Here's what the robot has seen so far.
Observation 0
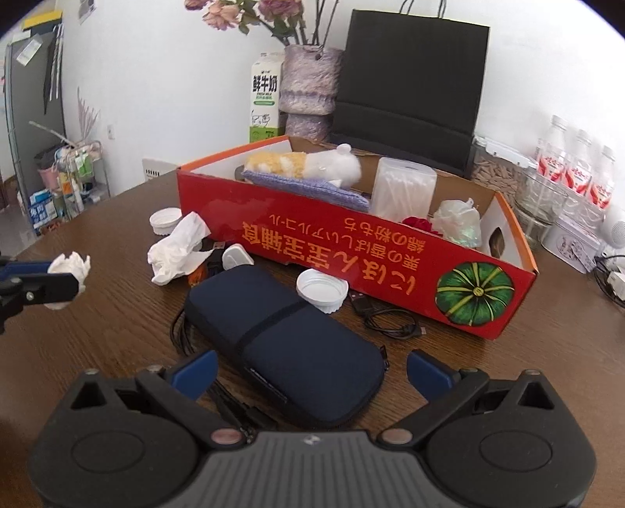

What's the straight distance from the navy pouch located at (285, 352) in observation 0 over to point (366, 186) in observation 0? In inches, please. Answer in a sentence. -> The distance from the navy pouch located at (285, 352) in observation 0 to point (366, 186) in observation 0 is 12.7 inches.
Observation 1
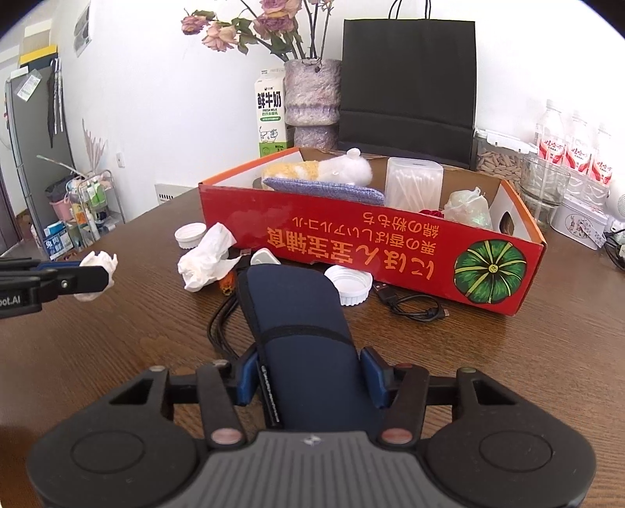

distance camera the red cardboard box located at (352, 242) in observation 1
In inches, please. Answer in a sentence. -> The camera is separated from the red cardboard box located at (352, 242) in observation 1 by 9.3 inches.
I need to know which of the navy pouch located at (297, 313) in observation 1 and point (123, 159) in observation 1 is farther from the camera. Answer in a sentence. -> Measured from the camera, the farther of the navy pouch located at (297, 313) in observation 1 and point (123, 159) in observation 1 is point (123, 159) in observation 1.
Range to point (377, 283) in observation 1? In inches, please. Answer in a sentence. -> Point (377, 283) in observation 1 lies at roughly 9.9 inches from the camera.
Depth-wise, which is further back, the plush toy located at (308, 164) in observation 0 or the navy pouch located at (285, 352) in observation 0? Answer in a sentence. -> Looking at the plush toy located at (308, 164) in observation 0 and the navy pouch located at (285, 352) in observation 0, the one further back is the plush toy.
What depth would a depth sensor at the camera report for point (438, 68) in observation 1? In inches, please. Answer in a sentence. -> The z-distance from the camera to point (438, 68) in observation 1 is 13.7 inches.
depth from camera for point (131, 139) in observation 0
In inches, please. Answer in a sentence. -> Point (131, 139) in observation 0 appears at a camera distance of 41.9 inches.
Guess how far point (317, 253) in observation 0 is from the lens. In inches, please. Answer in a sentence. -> In camera coordinates, point (317, 253) in observation 0 has a depth of 9.1 inches.
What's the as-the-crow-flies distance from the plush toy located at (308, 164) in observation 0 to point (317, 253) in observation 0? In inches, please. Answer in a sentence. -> Measured in 3D, the distance from the plush toy located at (308, 164) in observation 0 to point (317, 253) in observation 0 is 5.6 inches.
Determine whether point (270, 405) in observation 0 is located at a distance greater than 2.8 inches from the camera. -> yep
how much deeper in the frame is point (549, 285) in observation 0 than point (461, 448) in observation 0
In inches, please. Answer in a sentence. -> The distance from the camera to point (549, 285) in observation 0 exceeds that to point (461, 448) in observation 0 by 9.5 inches.
